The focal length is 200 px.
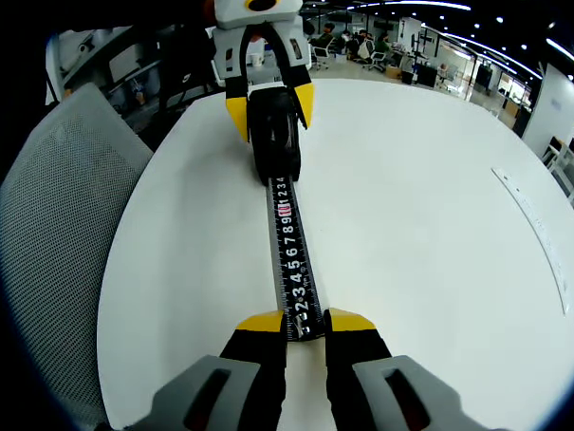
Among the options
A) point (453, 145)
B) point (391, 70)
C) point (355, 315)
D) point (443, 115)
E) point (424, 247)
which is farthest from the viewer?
point (391, 70)

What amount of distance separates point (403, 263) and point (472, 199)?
0.155m

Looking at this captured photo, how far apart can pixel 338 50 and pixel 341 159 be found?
17.872ft

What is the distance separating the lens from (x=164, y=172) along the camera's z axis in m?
0.246

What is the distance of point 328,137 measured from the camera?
0.258 meters

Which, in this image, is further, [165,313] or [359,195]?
[359,195]

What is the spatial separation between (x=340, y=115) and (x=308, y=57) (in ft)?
0.548

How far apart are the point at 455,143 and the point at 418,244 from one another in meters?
0.271

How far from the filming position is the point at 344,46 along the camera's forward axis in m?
3.625

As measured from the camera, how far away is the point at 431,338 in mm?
99

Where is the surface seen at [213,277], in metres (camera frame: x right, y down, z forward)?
(-0.058, 0.049, 0.147)

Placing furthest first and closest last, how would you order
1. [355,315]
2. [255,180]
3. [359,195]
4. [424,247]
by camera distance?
[255,180], [359,195], [424,247], [355,315]

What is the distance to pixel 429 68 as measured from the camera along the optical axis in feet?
8.635

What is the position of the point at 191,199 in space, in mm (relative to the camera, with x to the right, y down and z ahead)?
(-106, -17, 204)

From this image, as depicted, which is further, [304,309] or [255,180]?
[255,180]

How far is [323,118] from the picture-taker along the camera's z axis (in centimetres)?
30.0

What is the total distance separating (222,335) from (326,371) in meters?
0.075

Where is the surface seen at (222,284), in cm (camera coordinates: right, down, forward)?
(-5.0, 5.3, 14.3)

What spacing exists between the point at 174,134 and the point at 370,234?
1.243ft

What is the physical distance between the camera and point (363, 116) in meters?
0.302

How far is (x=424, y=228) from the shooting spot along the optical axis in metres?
0.158

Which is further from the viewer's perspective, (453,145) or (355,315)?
(453,145)

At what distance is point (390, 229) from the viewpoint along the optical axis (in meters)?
0.161
